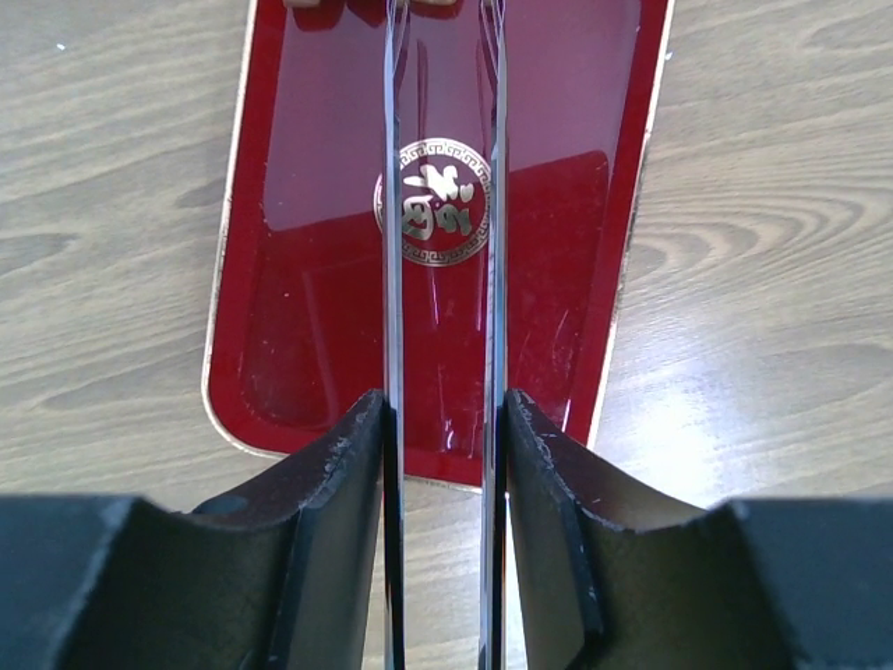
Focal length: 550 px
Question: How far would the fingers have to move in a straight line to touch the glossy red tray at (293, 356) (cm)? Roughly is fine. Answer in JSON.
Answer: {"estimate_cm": 12}

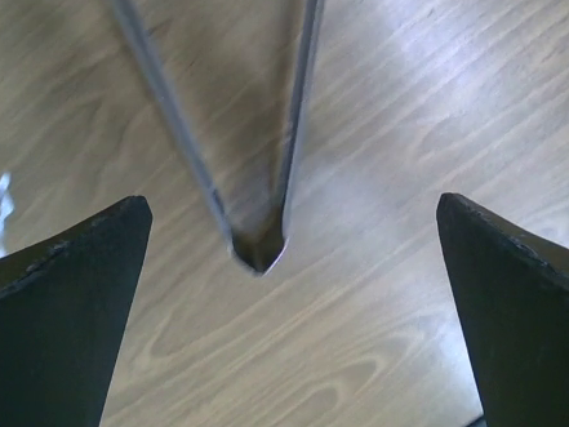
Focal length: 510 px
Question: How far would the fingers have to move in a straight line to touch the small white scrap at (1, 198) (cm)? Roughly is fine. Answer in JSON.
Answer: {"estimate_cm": 12}

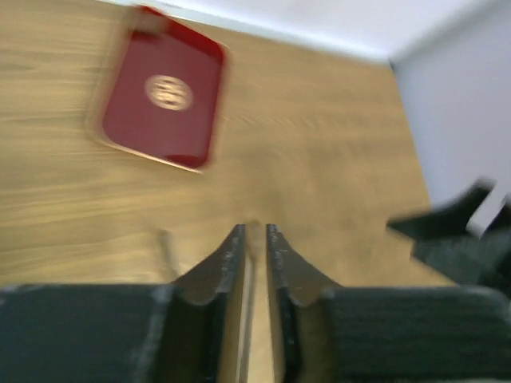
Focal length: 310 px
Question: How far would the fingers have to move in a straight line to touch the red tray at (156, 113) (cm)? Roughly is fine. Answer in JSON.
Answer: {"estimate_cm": 36}

